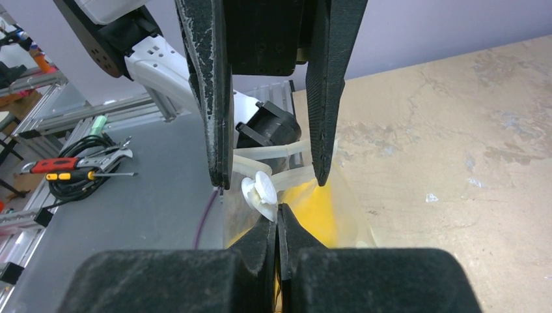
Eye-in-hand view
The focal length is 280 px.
If I'm looking through this camera, how far away is the point at 357,229?
16.1 in.
Measured from the camera, is the point at 97,38 farther than the point at 139,184? (yes/no)
No.
Straight-line distance, the point at 139,184 to the point at 357,229?
16.8 in.
Is it the case that the point at 498,32 is closer to the camera than the point at 402,184? (yes/no)
No.
how far away is the point at 135,117 from the camera in this shot
29.0 in.
